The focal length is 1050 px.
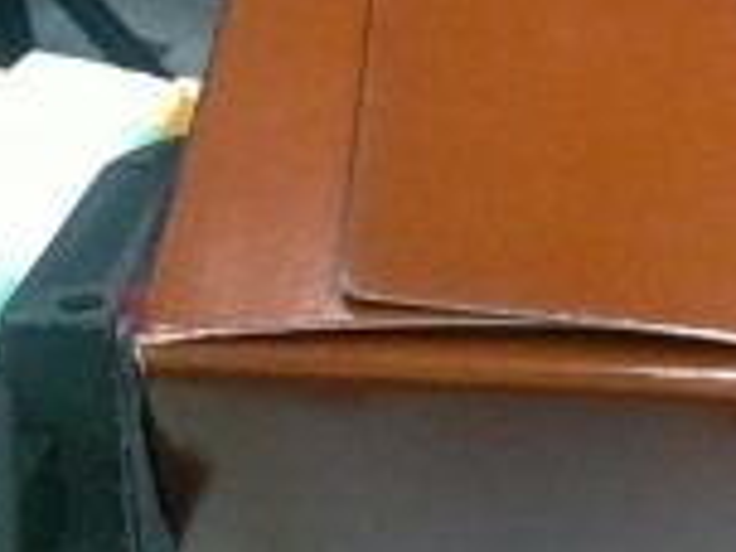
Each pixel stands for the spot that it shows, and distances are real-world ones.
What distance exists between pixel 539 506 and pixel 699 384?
1.5 centimetres

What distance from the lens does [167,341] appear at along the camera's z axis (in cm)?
7.1

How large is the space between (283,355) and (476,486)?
0.058 feet

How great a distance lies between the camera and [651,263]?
0.076 meters

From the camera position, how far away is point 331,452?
2.96 inches

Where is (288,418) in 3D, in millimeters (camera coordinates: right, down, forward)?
(-5, 10, 73)

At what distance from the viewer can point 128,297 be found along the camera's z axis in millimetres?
79

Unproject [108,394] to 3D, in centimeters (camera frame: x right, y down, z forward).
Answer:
(-1.9, 0.8, 7.7)

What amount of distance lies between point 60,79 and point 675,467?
479 millimetres

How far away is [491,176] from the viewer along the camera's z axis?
0.082 m

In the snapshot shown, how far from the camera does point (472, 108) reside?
0.288 feet

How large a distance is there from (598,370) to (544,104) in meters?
0.028

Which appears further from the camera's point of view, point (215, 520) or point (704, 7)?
point (704, 7)

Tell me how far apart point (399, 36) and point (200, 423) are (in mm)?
41

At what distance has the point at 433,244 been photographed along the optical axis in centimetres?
7.6

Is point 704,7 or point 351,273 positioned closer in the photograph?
point 351,273

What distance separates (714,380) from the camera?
0.071 meters

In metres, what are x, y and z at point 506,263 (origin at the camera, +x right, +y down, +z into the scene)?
(0.010, -0.001, 0.075)

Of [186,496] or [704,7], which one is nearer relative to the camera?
[186,496]

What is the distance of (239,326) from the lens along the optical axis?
2.80 inches

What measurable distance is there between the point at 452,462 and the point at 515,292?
0.013 metres
